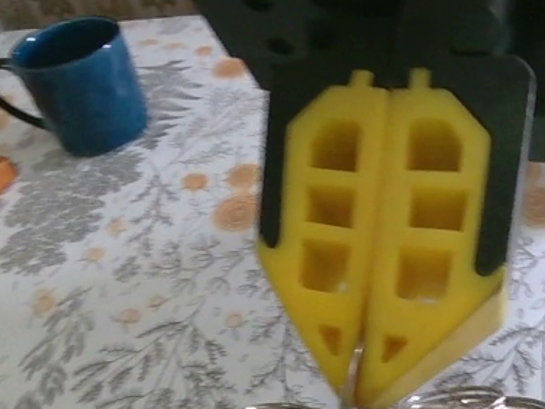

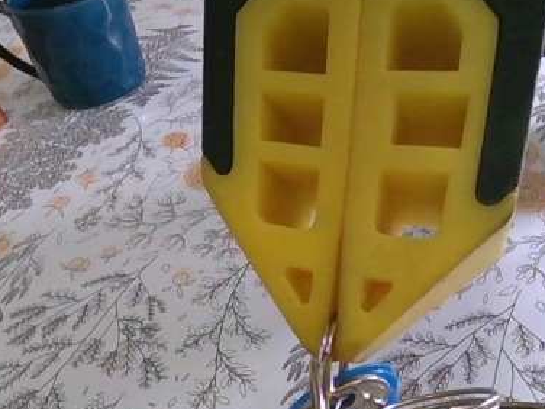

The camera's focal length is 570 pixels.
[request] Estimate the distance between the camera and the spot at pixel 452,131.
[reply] Somewhere near 8.5 centimetres.
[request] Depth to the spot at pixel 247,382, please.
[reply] Around 26.0 centimetres.
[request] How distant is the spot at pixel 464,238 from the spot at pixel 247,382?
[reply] Around 19.9 centimetres.
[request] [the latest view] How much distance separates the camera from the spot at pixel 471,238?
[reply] I'd estimate 8.0 centimetres.
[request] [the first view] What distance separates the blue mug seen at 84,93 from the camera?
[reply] 45.1 centimetres from the camera.
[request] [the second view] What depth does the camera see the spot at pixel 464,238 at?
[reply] Estimated at 8.1 centimetres.
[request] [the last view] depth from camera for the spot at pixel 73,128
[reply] The spot at pixel 73,128 sits about 46.5 centimetres away.
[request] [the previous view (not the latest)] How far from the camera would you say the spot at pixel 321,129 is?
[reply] It's roughly 11.4 centimetres from the lens.
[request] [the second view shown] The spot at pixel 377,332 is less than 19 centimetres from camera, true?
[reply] yes
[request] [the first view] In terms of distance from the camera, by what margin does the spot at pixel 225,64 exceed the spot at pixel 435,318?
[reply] 47.9 centimetres behind.
